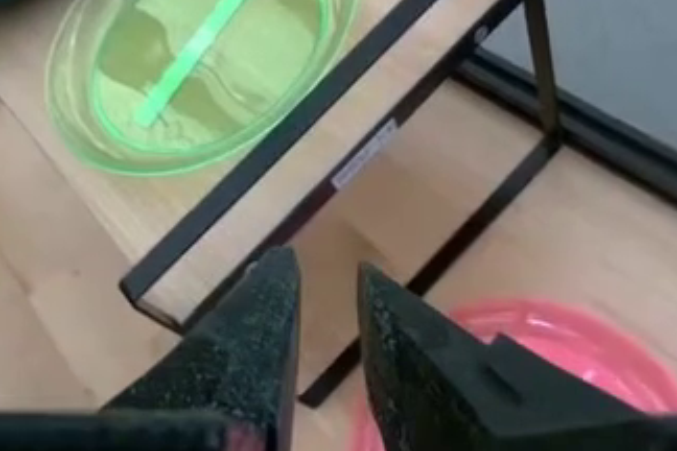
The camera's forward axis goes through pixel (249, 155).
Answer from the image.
Where does the small white label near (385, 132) lie, in cm, relative to the point between the gripper's closed fingertips? Use camera axes x right, y down, z forward. (4.1, -2.8, 15.4)
